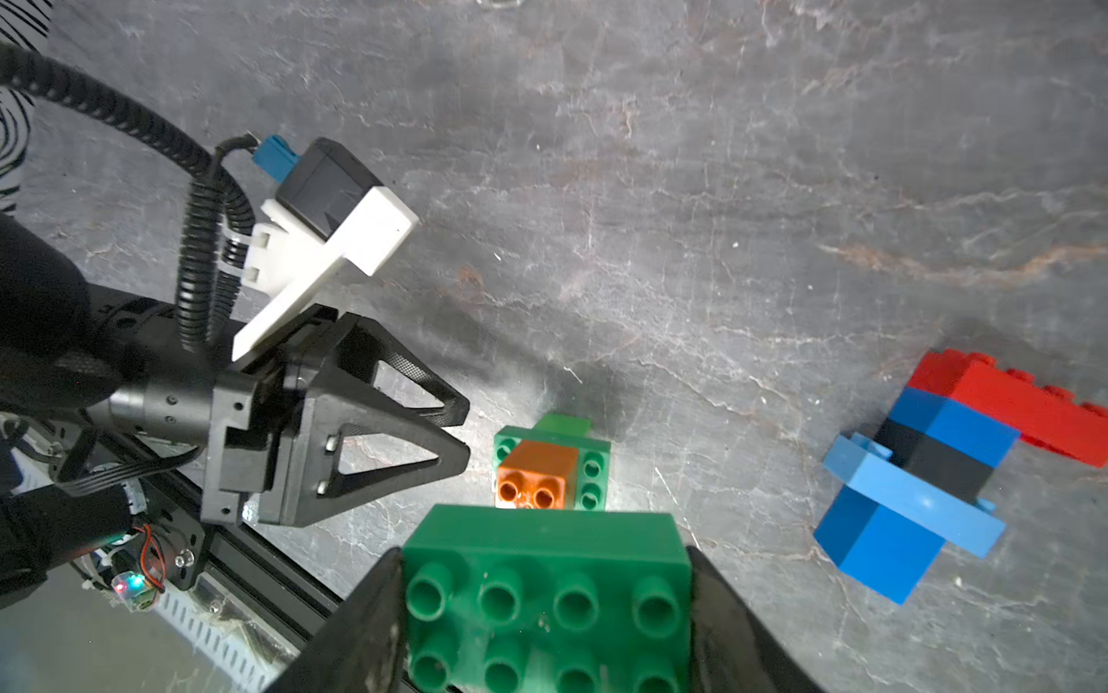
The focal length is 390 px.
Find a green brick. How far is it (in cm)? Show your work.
Location: (545, 540)
Opposite edges: (405, 598), (693, 598)
Size in pixels = 693 - 405 = 288 px
Real size: about 6.1 cm
Distance from the camera = focal length * real size / size in pixels = 390 * 6.1 / 288 = 8.3 cm
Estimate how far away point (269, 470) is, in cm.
16.0
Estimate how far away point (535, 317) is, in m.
0.264
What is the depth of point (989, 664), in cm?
21.4
